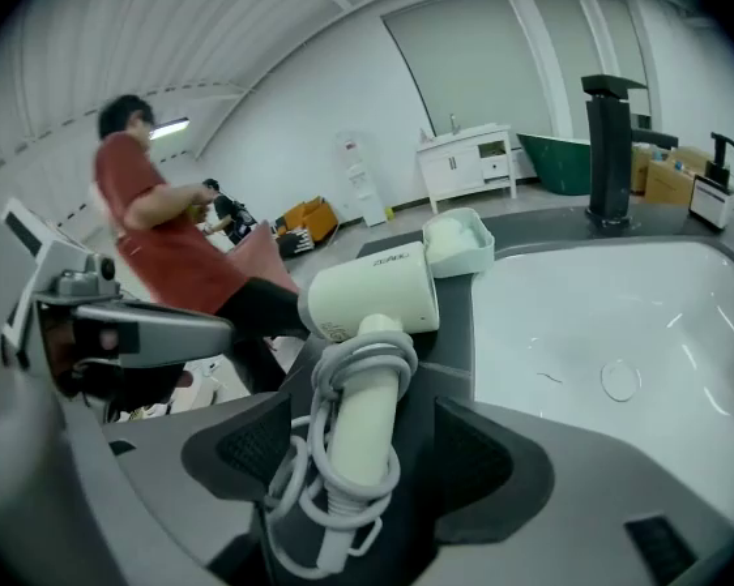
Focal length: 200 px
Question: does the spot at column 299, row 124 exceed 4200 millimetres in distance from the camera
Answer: nope

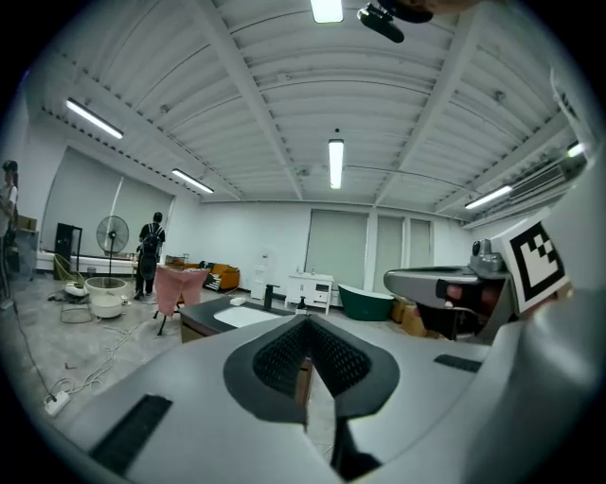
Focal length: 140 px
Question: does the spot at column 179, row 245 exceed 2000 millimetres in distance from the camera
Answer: yep

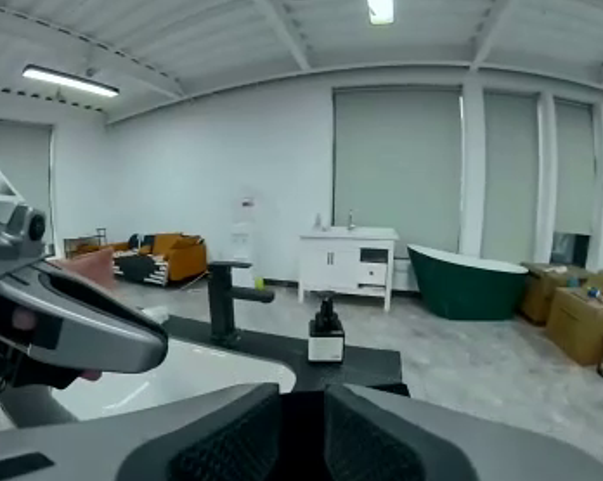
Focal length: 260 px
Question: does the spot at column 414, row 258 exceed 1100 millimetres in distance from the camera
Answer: yep

